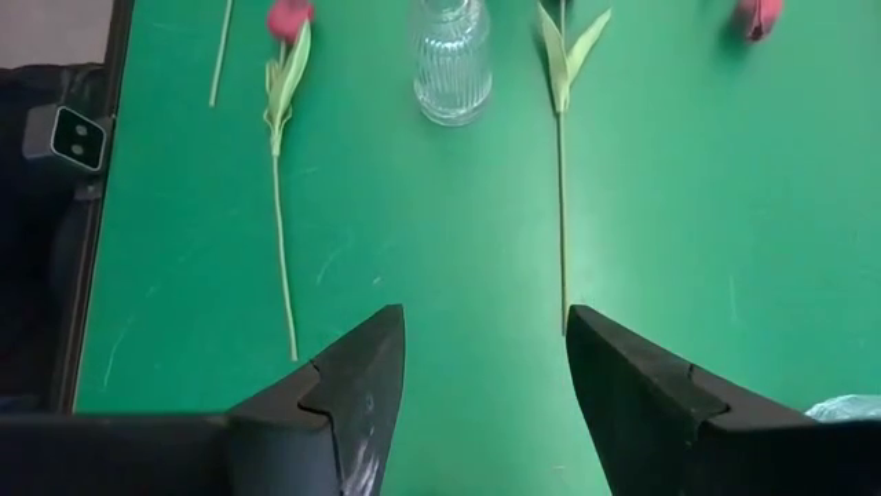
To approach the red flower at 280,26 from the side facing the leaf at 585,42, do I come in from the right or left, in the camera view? right
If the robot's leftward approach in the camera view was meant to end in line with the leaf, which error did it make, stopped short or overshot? overshot
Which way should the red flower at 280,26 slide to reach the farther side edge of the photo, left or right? right
